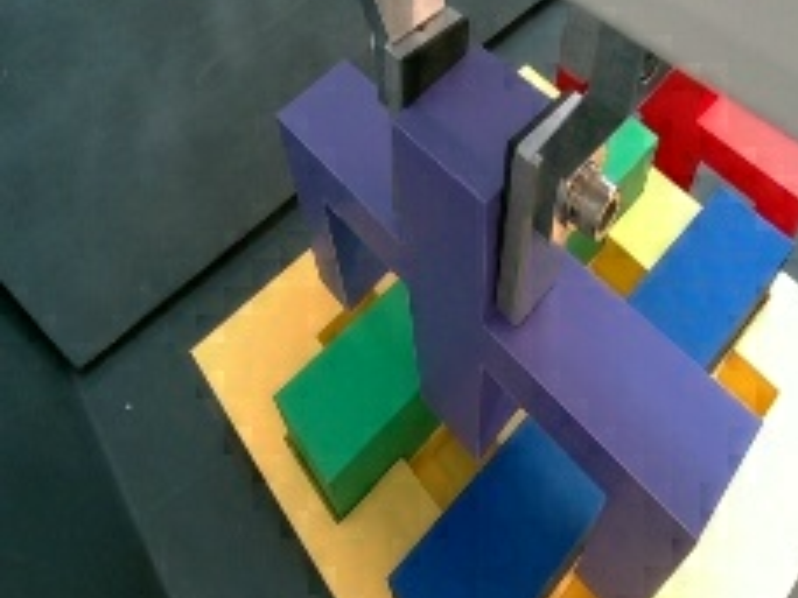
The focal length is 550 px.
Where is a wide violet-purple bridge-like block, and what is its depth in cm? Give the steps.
Position in the image: (414, 194)
Edge pixels: (333, 72), (708, 511)
Size in the image = sqrt((708 - 333)^2 + (511 - 72)^2) = 577 px
Actual size ≈ 15.4 cm
Depth = focal length * actual size / size in the image = 550 * 15.4 / 577 = 14.7 cm
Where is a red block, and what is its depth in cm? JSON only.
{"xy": [782, 180], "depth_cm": 27.0}
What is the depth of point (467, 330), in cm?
15.2
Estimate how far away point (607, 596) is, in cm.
17.7
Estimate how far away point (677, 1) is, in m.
0.063
